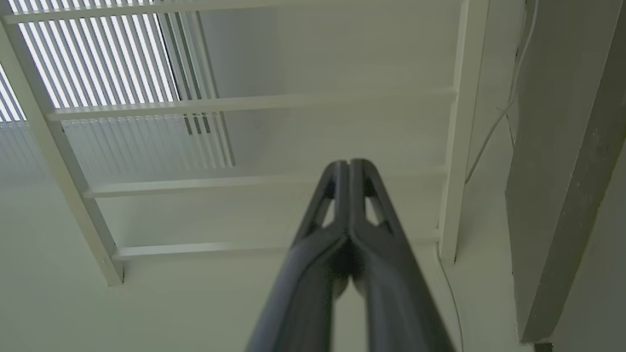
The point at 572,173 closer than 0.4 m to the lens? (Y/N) N.
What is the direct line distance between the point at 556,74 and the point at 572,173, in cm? roughly 18.3 cm
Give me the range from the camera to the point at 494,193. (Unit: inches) Close to 40.9 in.
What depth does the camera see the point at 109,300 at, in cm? I'd estimate 107.4 cm.
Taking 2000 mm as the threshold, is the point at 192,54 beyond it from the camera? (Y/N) N.
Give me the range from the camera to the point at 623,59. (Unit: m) Estimated at 0.571 m.
